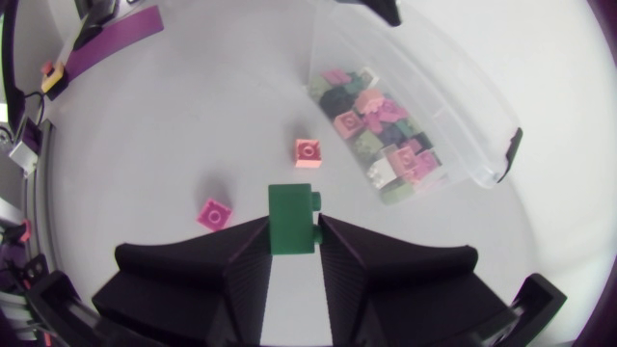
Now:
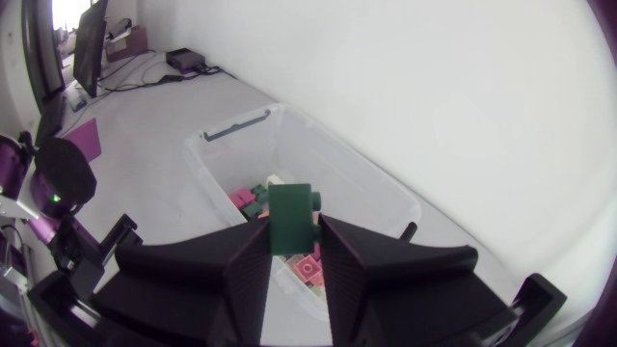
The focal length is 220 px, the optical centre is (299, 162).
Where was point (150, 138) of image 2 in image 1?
[228, 19]
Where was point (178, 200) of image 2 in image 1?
[260, 72]
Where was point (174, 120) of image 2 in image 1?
[256, 9]
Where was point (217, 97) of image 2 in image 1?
[301, 0]
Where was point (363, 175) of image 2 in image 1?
[474, 80]
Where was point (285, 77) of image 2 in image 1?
out of view
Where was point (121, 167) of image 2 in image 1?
[190, 39]
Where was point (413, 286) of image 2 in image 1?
on the gripper
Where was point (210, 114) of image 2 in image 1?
[296, 10]
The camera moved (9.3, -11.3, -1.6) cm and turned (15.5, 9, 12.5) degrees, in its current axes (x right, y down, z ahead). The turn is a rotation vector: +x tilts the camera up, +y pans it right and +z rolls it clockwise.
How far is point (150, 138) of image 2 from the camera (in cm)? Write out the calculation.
Same point in image 1: (228, 19)
Lens distortion: too large to triangulate
Depth ≈ 49.8 cm
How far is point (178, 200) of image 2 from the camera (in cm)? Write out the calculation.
Same point in image 1: (260, 72)
Lens distortion: too large to triangulate
Depth ≈ 38.9 cm
